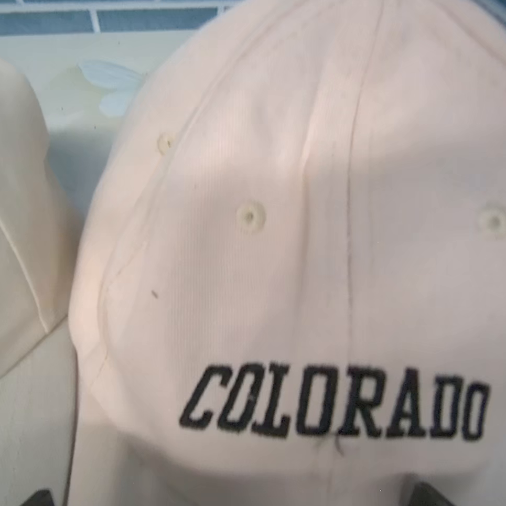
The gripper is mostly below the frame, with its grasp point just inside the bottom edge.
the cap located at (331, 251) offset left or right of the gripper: 0.028 m right
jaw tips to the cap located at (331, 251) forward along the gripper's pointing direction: 0.027 m
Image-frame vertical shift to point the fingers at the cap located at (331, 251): Up
